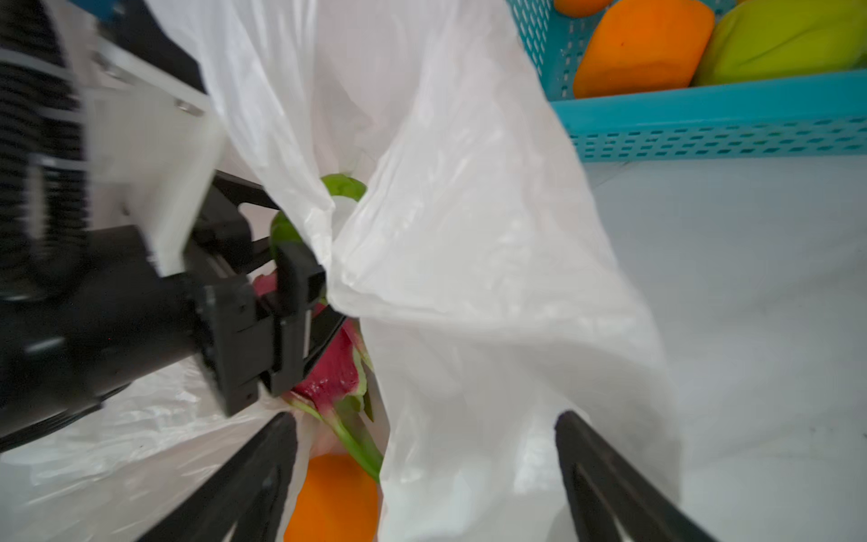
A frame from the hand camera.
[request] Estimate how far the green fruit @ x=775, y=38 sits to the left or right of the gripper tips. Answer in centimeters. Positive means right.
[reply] 18
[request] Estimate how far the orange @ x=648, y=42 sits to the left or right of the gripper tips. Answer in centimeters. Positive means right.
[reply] 14
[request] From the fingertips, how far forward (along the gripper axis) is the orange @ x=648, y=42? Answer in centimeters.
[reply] 15
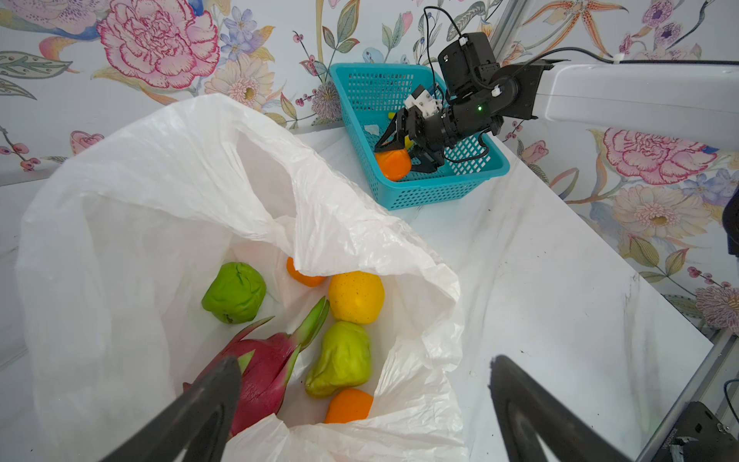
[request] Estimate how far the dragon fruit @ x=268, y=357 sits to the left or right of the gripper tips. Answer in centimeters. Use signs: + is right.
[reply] -10
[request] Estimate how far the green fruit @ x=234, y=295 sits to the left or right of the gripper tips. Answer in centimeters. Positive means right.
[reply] -15
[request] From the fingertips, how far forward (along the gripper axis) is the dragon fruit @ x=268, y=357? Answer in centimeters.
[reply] 13
